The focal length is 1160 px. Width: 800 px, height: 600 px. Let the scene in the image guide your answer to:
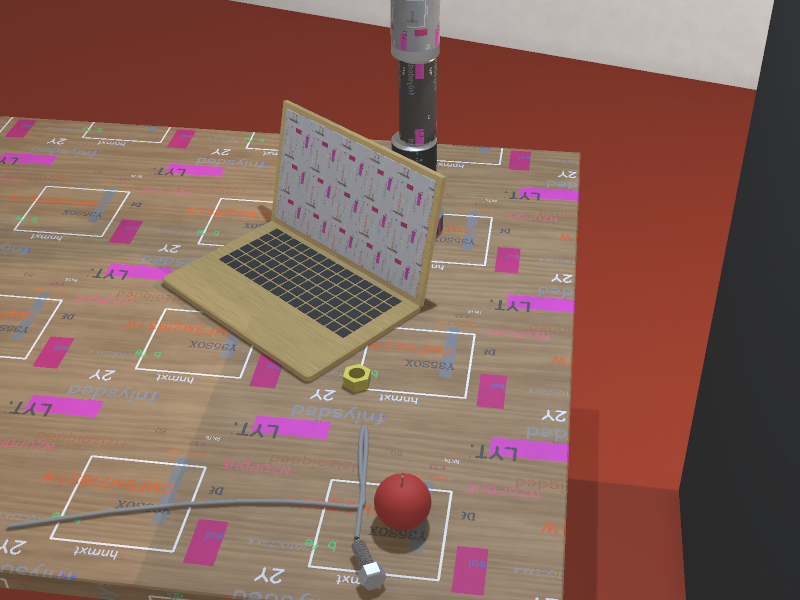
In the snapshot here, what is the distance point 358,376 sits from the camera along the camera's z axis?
1486 mm

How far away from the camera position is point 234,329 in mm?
1556

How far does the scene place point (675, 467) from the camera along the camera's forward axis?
244.6 cm

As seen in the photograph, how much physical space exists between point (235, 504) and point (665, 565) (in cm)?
119.3

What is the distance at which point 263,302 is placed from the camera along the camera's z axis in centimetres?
159.8

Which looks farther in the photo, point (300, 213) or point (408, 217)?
point (300, 213)

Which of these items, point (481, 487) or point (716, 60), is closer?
point (481, 487)

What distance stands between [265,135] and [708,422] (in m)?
0.934

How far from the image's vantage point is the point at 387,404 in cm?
144.7

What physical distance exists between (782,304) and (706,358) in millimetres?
646

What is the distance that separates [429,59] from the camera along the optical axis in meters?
1.564

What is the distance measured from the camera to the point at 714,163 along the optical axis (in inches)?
135.82

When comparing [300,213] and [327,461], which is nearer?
[327,461]

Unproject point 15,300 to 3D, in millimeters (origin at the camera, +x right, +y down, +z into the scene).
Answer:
(-541, 1, 1627)

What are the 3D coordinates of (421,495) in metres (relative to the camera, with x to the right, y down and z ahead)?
(0.023, 0.212, 1.255)

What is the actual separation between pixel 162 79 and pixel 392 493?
9.693 ft

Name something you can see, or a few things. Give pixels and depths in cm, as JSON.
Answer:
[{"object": "laptop", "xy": [324, 250], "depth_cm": 169.6}, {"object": "bolt", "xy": [368, 567], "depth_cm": 120.8}]

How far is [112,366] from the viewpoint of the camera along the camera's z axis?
1510 millimetres
